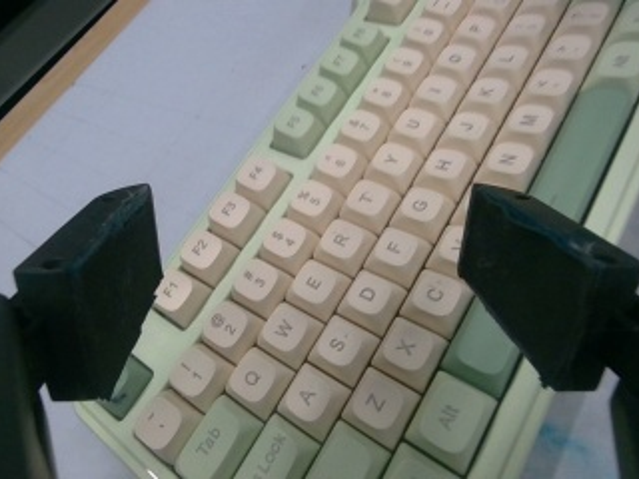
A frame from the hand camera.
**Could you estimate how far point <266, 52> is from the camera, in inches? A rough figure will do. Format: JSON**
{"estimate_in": 11}

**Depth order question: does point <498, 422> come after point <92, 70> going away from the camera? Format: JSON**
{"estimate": false}

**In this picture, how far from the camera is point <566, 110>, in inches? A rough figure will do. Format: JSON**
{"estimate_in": 6}

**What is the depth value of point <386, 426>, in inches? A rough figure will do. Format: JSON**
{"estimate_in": 5}

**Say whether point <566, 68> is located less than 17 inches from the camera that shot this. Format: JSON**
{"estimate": true}

